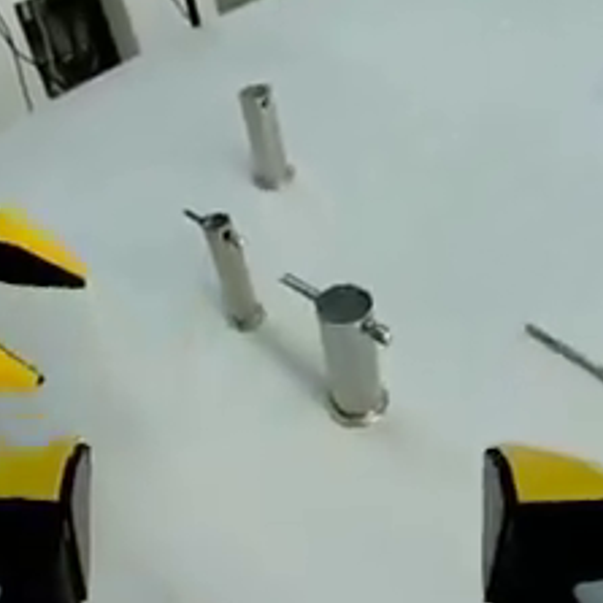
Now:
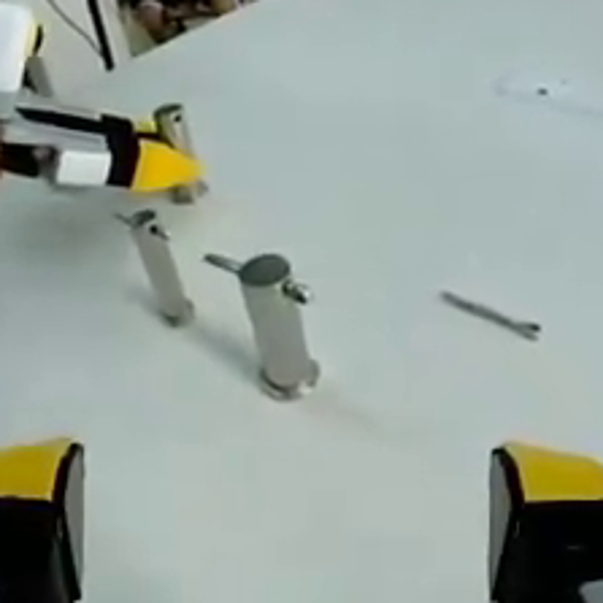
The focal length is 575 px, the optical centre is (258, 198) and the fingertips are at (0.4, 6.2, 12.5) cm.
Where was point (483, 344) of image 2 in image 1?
[562, 386]
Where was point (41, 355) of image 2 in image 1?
[100, 349]
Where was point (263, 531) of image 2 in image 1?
[311, 562]
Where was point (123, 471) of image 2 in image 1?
[172, 479]
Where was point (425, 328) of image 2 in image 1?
[506, 365]
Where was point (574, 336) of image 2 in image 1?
out of view
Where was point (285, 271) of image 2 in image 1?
[365, 308]
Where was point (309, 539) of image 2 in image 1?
[357, 577]
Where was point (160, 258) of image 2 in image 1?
[233, 263]
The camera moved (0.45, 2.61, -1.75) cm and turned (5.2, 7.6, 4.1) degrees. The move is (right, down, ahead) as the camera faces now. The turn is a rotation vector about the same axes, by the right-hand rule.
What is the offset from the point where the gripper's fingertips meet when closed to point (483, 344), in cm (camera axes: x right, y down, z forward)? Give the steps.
Match in image 1: (562, 386)
Lens distortion: too large to triangulate
Depth: about 23.7 cm
Right of the camera: about 10.0 cm
Down from the camera: about 6.5 cm
From the fingertips = (right, down, depth) - fingertips = (10.0, 6.5, 23.7) - (0.4, 6.2, 12.5) = (9.6, 0.3, 11.2) cm
Between the fingers? no
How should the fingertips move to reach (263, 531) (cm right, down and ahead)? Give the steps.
Match in image 1: (311, 562)
Lens distortion: too large to triangulate
Depth: about 18.4 cm
Right of the camera: about 0.2 cm
Down from the camera: about 12.1 cm
From the fingertips = (right, down, depth) - fingertips = (0.2, 12.1, 18.4) - (0.4, 6.2, 12.5) = (-0.2, 5.9, 5.9) cm
Between the fingers? no
